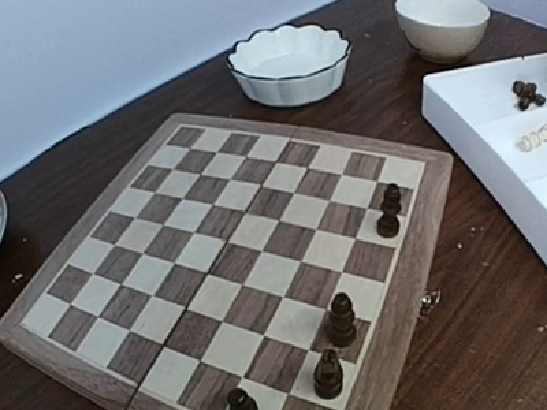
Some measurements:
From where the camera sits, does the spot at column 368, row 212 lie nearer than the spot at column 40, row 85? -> Yes
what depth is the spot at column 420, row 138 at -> 428 millimeters
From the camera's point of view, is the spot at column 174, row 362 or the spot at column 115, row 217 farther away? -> The spot at column 115, row 217
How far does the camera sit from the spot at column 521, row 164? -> 377 millimeters
